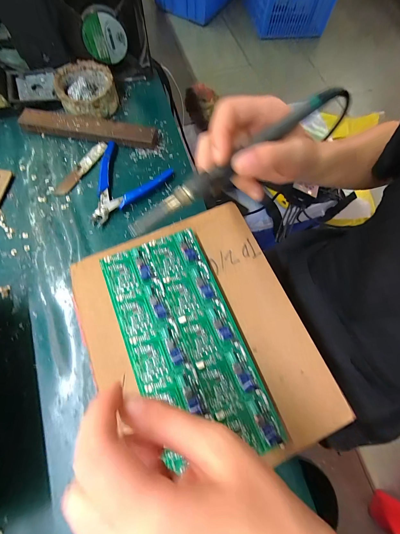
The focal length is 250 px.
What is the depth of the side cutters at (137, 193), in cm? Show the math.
Edges: (93, 222), (173, 169)
Real size: about 13.0 cm
Size in pixels = sqrt((173 - 93)^2 + (222 - 169)^2) = 96 px
Distance from the camera = focal length * real size / size in pixels = 250 * 13.0 / 96 = 33.9 cm
